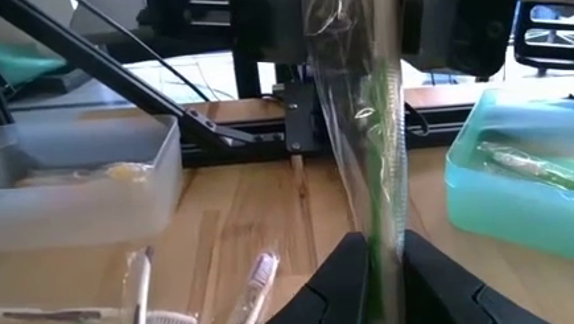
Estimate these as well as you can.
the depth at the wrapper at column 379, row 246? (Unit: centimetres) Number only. 9.4
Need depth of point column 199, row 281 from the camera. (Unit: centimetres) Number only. 34.8
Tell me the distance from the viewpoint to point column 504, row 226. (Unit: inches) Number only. 13.4
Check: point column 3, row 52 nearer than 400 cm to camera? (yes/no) Yes.
